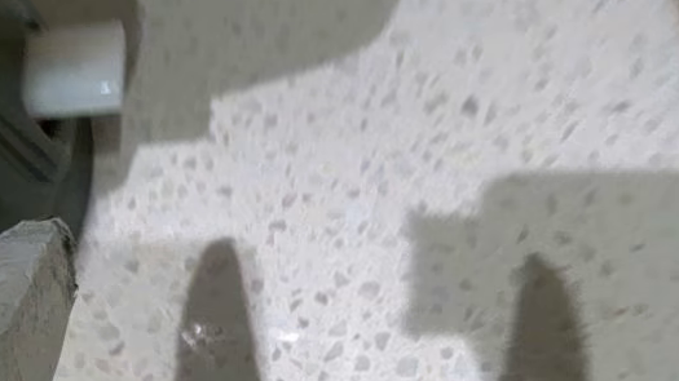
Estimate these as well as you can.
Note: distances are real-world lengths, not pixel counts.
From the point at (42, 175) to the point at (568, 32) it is 12cm.
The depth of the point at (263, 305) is 18cm.
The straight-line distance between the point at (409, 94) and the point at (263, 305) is 6cm.
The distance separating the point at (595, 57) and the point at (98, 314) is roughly 13cm.
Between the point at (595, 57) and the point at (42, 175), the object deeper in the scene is the point at (595, 57).
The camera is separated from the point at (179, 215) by 19cm.
